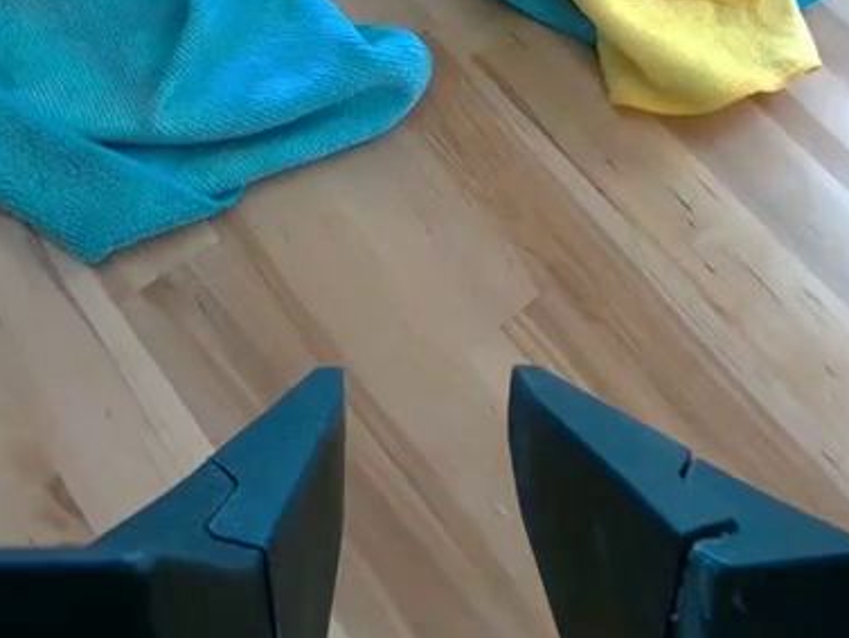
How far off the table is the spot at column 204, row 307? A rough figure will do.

~0 inches

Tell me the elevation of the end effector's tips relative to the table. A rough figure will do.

~6 inches

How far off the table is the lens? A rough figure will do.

~10 inches

